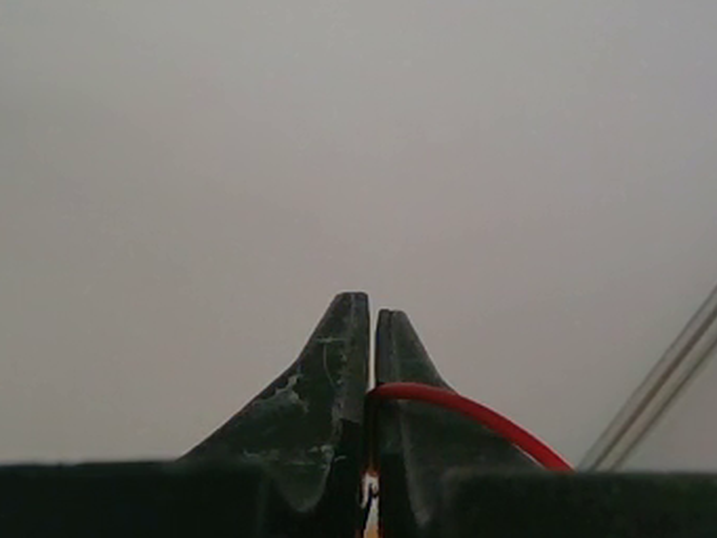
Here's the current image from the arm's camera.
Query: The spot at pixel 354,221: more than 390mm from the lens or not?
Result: Yep.
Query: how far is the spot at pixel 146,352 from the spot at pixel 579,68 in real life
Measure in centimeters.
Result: 40cm.
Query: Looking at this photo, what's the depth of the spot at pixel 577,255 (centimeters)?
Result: 78cm.
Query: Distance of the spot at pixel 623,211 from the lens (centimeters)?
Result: 76cm.
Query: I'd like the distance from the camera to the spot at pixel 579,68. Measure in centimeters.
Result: 62cm.
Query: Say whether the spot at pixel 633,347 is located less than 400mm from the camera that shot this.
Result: Nope.
